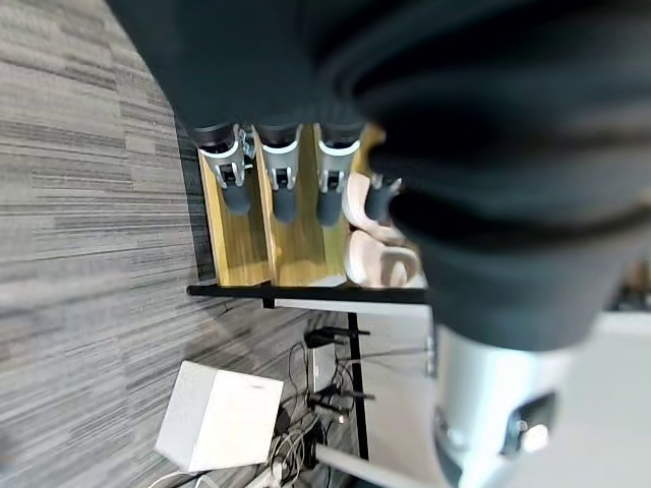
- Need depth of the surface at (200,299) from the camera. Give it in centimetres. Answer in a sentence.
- The distance from the camera to the surface at (200,299) is 80.7 centimetres.
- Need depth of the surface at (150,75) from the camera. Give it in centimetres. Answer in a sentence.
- The distance from the camera to the surface at (150,75) is 69.1 centimetres.
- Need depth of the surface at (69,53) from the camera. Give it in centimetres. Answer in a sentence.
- The distance from the camera to the surface at (69,53) is 57.0 centimetres.
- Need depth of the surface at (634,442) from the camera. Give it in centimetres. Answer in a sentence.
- The distance from the camera to the surface at (634,442) is 104.3 centimetres.
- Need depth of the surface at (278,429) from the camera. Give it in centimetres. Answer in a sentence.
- The distance from the camera to the surface at (278,429) is 101.1 centimetres.
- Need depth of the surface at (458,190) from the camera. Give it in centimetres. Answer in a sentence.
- The distance from the camera to the surface at (458,190) is 4.8 centimetres.
